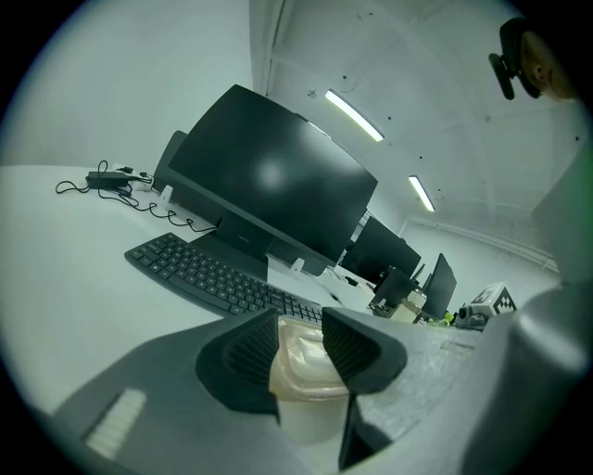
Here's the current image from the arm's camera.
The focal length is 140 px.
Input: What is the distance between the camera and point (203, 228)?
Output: 402 mm
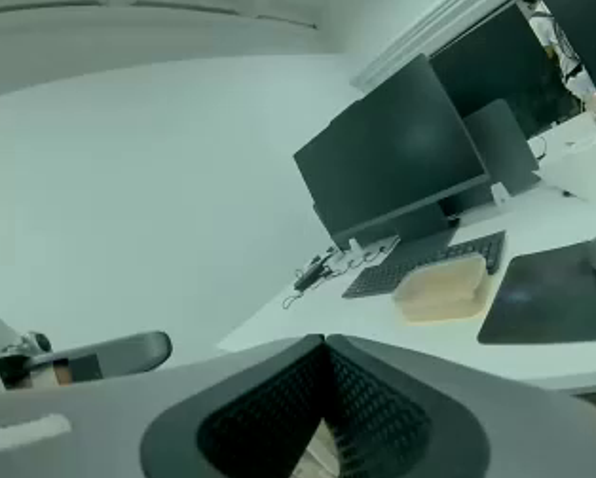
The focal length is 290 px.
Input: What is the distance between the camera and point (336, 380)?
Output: 101 mm
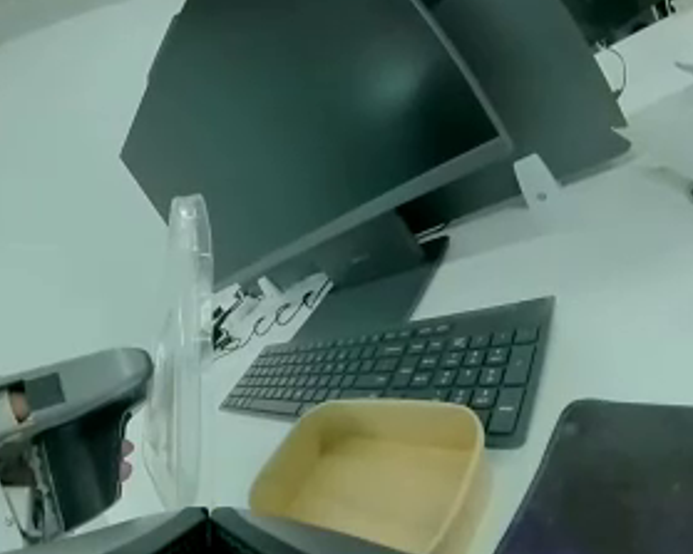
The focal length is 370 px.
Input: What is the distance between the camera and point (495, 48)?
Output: 393 mm
